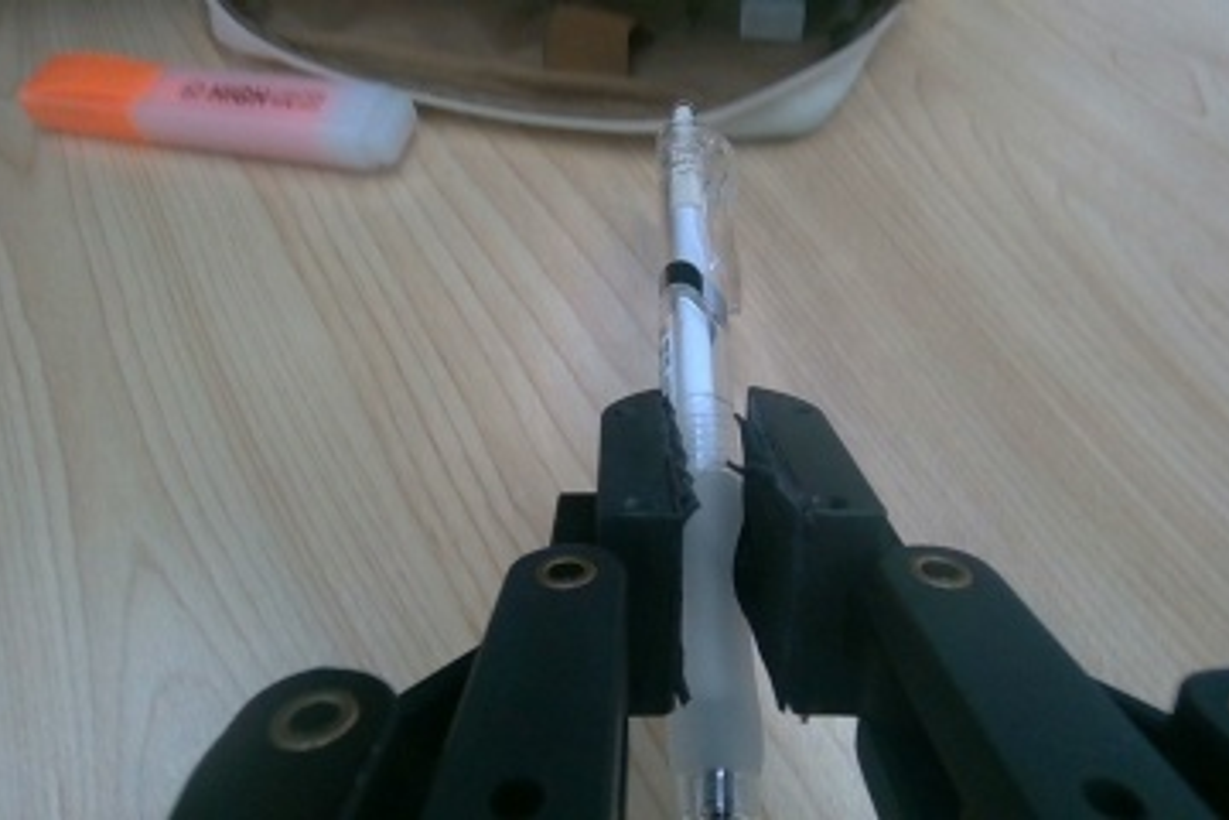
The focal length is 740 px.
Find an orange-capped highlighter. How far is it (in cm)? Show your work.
Pixel: (291, 117)
Endpoints: (213, 147), (222, 73)
Apparent size = √((222 − 213)² + (147 − 73)²) = 75 px
Actual size ≈ 2.2 cm
Distance = focal length × actual size ÷ apparent size = 740 × 2.2 ÷ 75 = 21.7 cm
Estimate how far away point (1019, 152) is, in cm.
19.5
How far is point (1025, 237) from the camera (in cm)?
18.1
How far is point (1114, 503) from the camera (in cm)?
14.9
